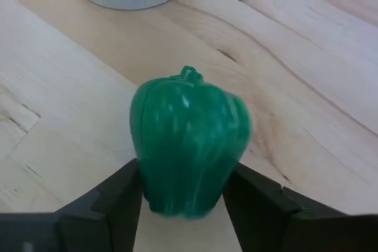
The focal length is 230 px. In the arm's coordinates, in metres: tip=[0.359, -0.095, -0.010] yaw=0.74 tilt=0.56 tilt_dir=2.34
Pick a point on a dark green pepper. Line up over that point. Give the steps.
Dark green pepper: pixel (187, 149)
Spot straight below the gripper: (182, 166)
Gap right in the image ≈ -0.002 m
Gap up in the image ≈ 0.004 m
Image right, in the arm's axes = (cos(yaw), sin(yaw)) = (cos(0.74), sin(0.74)) = (0.738, 0.674)
Image up, in the arm's axes = (-sin(yaw), cos(yaw)) = (-0.674, 0.738)
Move = gap right * image right + gap up * image up = -0.002 * (0.738, 0.674) + 0.004 * (-0.674, 0.738) = (-0.004, 0.002) m
Target = tip + move = (0.359, -0.095) + (-0.004, 0.002) = (0.355, -0.093) m
Distance to move = sqrt((-0.004)^2 + 0.002^2) = 0.004 m
Lined up to begin with (within 0.02 m)? 0.004 < 0.02, so yes
